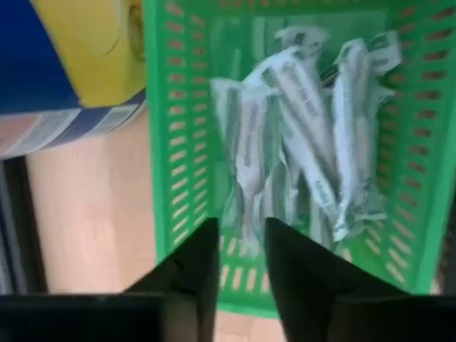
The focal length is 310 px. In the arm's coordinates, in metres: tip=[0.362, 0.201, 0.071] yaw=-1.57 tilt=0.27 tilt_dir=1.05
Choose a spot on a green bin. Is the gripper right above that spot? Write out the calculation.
Green bin: pixel (210, 36)
Spot straight below the gripper: (252, 197)
Error right in the picture ~ -0.027 m
Error up in the picture ~ 0.078 m
Picture right, in the arm's axes = (cos(yaw), sin(yaw)) = (cos(-1.57), sin(-1.57)) = (0.001, -1.000)
Picture up, in the arm's axes = (-sin(yaw), cos(yaw)) = (1.000, 0.001)
Move = error right * picture right + error up * picture up = -0.027 * (0.001, -1.000) + 0.078 * (1.000, 0.001) = (0.078, 0.027) m
Goal = tip + move = (0.362, 0.201) + (0.078, 0.027) = (0.440, 0.228) m
Distance to move = sqrt(0.078**2 + 0.027**2) = 0.083 m
Lined up (within 0.02 m)? 0.083 >= 0.02, so no
